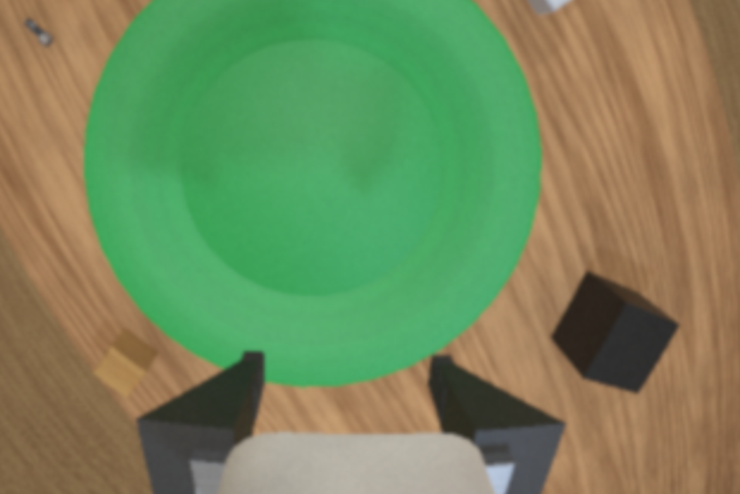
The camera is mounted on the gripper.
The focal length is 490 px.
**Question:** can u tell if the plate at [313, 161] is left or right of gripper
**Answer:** left

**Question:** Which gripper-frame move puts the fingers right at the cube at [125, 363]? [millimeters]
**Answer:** 139 left, 65 down and 98 forward

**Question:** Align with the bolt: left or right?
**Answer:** left

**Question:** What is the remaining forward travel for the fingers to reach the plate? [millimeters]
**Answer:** 122

